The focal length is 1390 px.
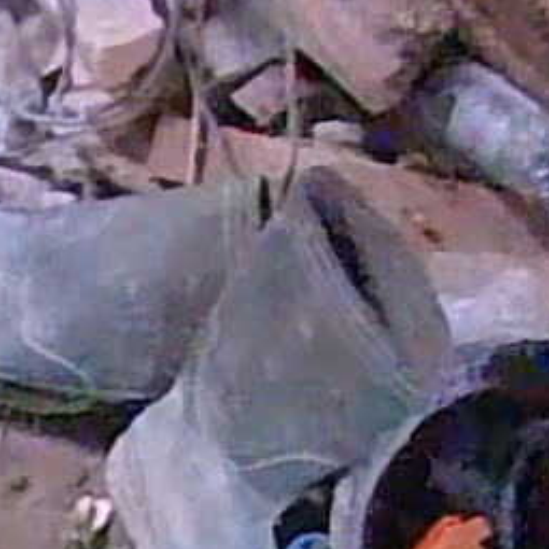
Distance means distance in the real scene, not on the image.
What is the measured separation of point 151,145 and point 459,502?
40.4 centimetres

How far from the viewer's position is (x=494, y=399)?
0.974m

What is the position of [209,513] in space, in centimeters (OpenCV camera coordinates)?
(-4.7, 17.5, 101.2)

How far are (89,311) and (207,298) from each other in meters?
0.108

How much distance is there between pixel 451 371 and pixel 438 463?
6.8 cm

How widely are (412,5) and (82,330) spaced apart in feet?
1.196

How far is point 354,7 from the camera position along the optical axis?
107.9cm

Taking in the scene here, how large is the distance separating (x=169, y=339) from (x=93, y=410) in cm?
9.1

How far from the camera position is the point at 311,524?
43.26 inches

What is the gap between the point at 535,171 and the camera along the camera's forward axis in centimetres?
108.0

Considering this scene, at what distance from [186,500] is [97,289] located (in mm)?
193

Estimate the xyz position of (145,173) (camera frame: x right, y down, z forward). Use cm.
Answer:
(-10.6, -8.3, 113.9)

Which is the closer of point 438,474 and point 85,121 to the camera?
point 438,474

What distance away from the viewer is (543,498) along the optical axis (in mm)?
964

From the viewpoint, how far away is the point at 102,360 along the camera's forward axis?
1107mm

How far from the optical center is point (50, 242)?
1127 mm

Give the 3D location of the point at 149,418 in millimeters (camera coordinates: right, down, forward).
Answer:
(-97, 112, 1071)

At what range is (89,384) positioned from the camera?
1111mm

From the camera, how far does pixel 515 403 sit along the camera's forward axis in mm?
972
